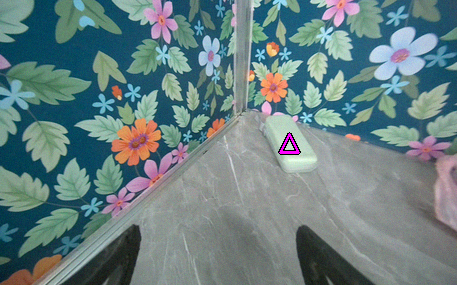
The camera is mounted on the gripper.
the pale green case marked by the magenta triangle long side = 0.159 meters
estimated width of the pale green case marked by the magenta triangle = 0.077 meters
